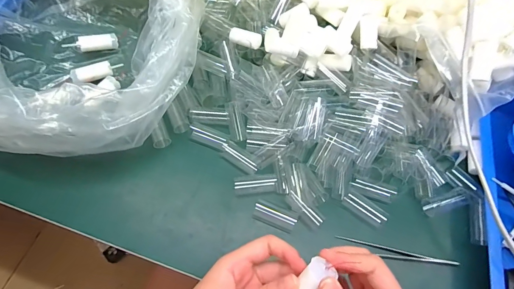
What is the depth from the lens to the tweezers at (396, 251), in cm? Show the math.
Edges: (335, 237), (459, 265)
Actual span across the line of sight ≈ 13.9 cm
Span in the image = √((459 − 335)² + (265 − 237)²) = 127 px
Focal length ≈ 320 px
Depth = focal length × actual span / span in the image = 320 × 13.9 / 127 = 35.0 cm
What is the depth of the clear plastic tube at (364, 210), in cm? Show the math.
Edges: (345, 196), (385, 221)
Actual span across the line of sight ≈ 5.4 cm
Span in the image = √((385 − 345)² + (221 − 196)²) = 47 px
Depth = focal length × actual span / span in the image = 320 × 5.4 / 47 = 36.8 cm
